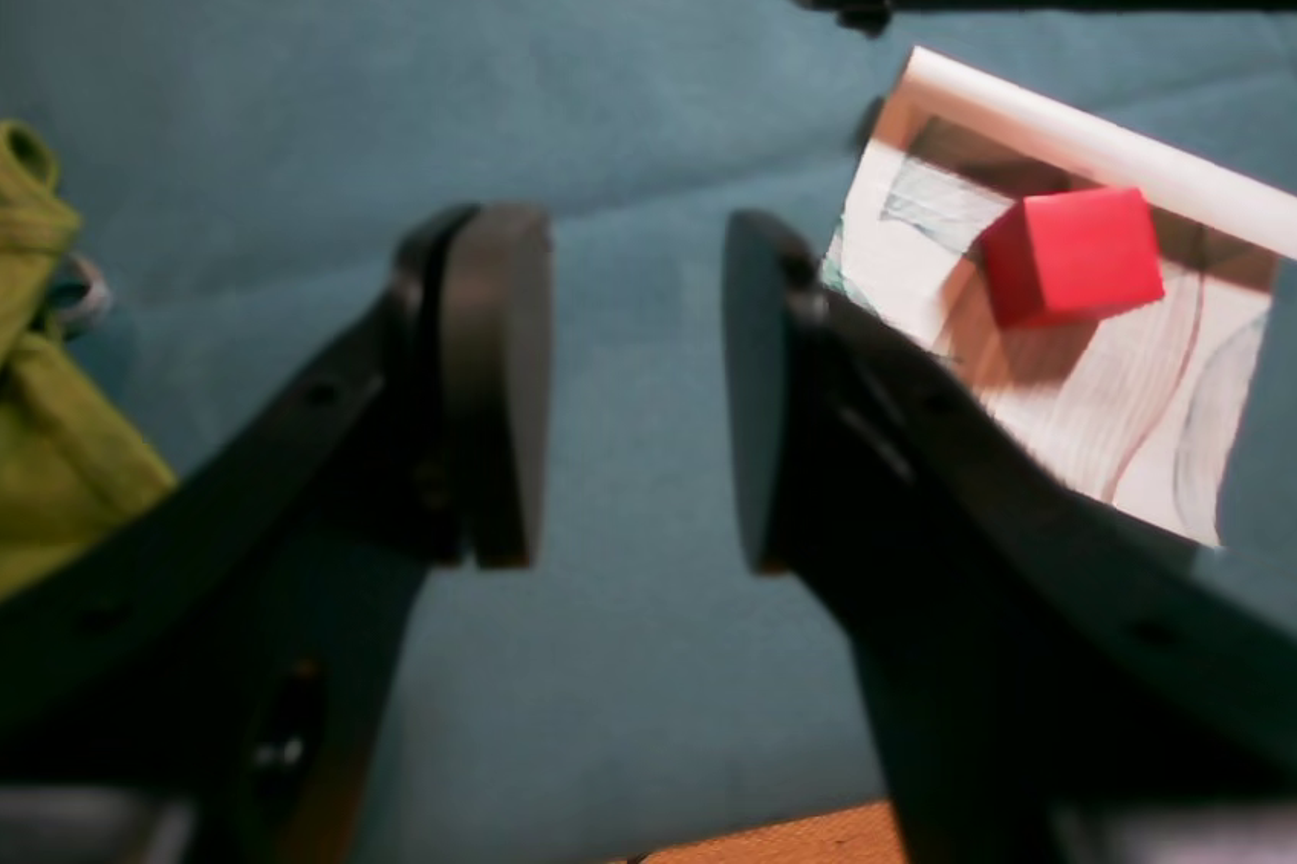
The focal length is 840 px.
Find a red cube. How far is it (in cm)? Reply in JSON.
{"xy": [1072, 242], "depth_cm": 21.0}
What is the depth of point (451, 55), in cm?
25.2
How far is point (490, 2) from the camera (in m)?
0.256
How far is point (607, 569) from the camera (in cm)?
22.1
